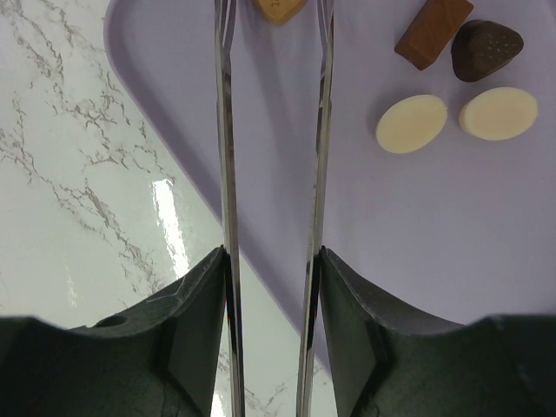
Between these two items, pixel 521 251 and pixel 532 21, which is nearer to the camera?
pixel 532 21

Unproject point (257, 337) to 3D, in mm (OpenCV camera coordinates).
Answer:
(-13, 88, 234)

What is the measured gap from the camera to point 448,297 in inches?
8.73

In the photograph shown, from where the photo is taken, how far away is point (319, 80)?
190 millimetres

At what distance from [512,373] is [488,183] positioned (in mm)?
203

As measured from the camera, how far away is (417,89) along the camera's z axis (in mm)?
191

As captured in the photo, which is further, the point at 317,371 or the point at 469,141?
the point at 317,371

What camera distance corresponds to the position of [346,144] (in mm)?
199

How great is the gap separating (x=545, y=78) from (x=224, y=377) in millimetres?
275

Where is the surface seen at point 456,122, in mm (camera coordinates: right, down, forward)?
(104, -51, 195)

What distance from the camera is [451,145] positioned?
0.650ft

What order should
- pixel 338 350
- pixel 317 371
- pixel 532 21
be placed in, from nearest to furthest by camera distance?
pixel 338 350 < pixel 532 21 < pixel 317 371

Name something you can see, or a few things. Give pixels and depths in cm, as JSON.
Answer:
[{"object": "brown bar", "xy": [433, 31], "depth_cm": 17.4}, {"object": "lilac tray", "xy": [417, 243], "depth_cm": 21.3}]

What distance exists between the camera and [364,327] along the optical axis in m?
0.072

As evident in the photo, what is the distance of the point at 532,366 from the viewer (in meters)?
0.031

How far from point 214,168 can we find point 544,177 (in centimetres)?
19.8

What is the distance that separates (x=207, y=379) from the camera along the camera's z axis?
0.102 m

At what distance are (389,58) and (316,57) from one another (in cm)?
4.1
